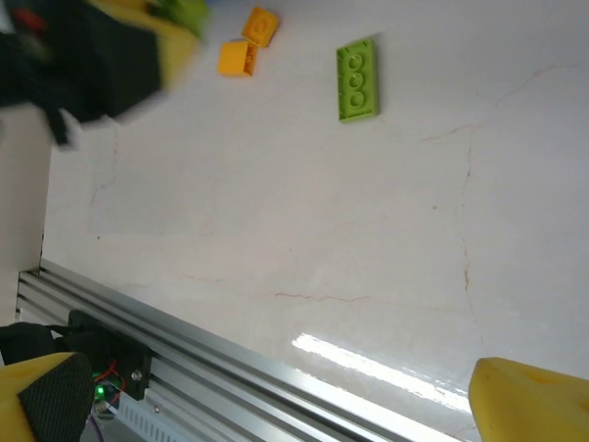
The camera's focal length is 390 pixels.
After mirroring the image horizontally, which of the two has the smaller x coordinate, the square orange-yellow brick @ (259, 28) or the green lego @ (357, 82)?
Answer: the green lego
In the camera image, the green lego @ (357, 82) is absent from which side of the square orange-yellow brick @ (259, 28): right or left?
Answer: left
